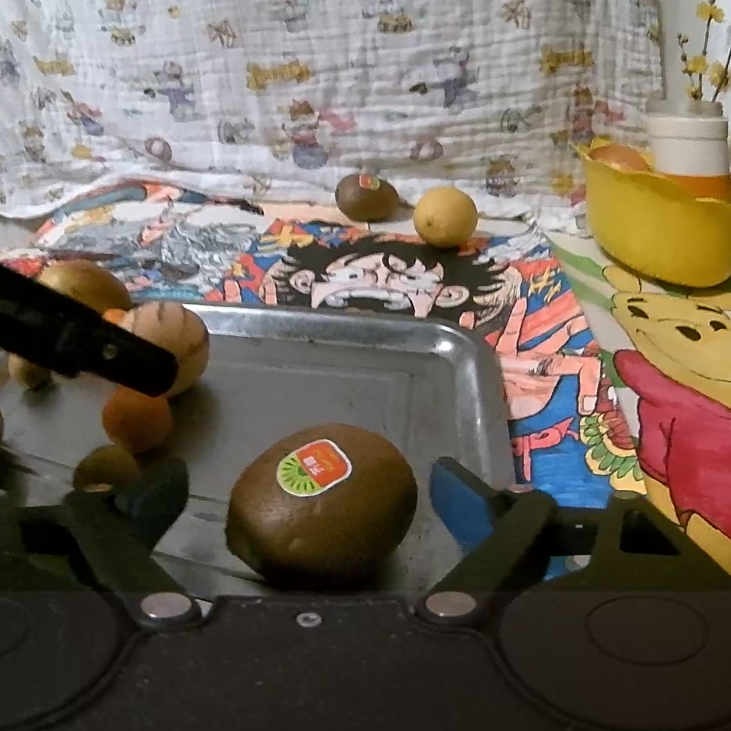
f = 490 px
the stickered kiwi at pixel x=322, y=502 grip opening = 6 cm
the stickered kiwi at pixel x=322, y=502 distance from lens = 13 cm
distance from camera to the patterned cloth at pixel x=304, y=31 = 43 cm
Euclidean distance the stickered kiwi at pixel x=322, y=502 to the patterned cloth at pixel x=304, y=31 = 48 cm
